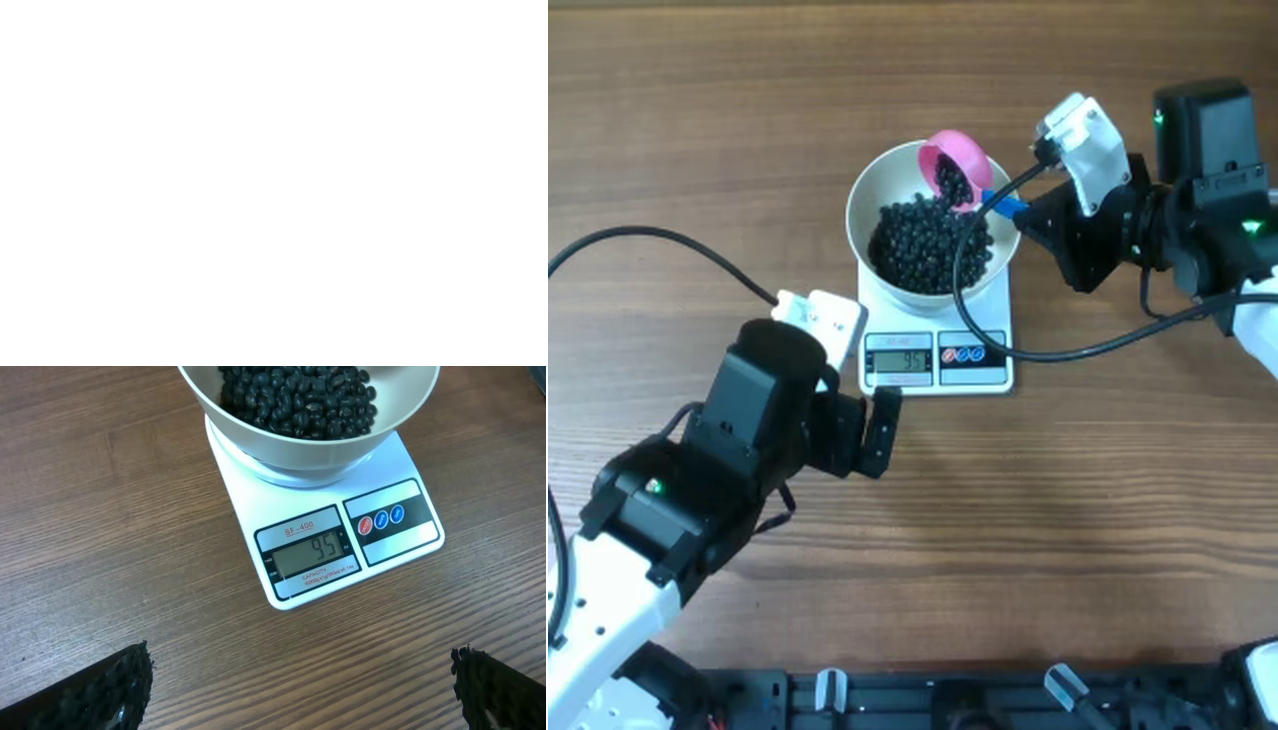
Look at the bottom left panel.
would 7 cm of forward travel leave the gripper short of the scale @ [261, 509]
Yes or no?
yes
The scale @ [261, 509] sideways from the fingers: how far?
left: 3.7 cm
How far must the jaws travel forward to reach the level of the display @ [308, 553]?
14.9 cm
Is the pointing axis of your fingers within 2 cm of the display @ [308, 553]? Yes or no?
no
